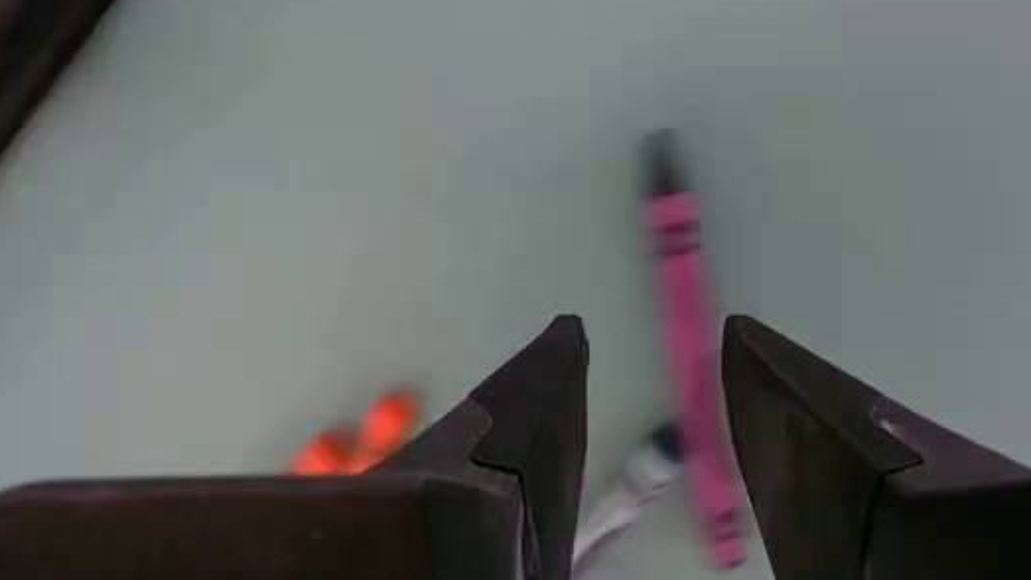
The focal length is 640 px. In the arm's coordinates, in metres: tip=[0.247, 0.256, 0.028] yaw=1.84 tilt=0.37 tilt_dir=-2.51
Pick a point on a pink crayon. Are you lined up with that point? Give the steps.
Pink crayon: pixel (681, 369)
Spot straight below the gripper: (661, 320)
Error right in the picture ≈ 0.004 m
Error up in the picture ≈ -0.012 m
Picture right, in the arm's axes = (cos(yaw), sin(yaw)) = (cos(1.84), sin(1.84)) = (-0.266, 0.964)
Picture up, in the arm's axes = (-sin(yaw), cos(yaw)) = (-0.964, -0.266)
Move = error right × picture right + error up × picture up = 0.004 × (-0.266, 0.964) + (-0.012) × (-0.964, -0.266) = (0.011, 0.007) m
Target = tip + move = (0.247, 0.256) + (0.011, 0.007) = (0.258, 0.263) m
Length of the move = √(0.011² + 0.007²) = 0.013 m
Lined up (within 0.02 m)? 0.013 < 0.02, so yes
